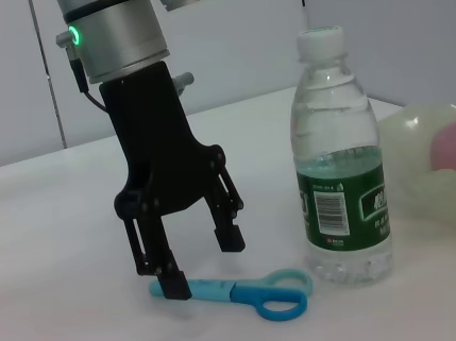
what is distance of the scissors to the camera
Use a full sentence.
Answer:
Along the camera's viewing axis, the scissors is 45.3 centimetres out.
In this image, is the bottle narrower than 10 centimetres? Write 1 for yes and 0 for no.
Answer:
1
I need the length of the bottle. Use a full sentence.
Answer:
The true length of the bottle, not its pixel size, is 18.1 centimetres.
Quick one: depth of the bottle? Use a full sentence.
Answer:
Seen from the camera, the bottle lies at a depth of 43.0 centimetres.
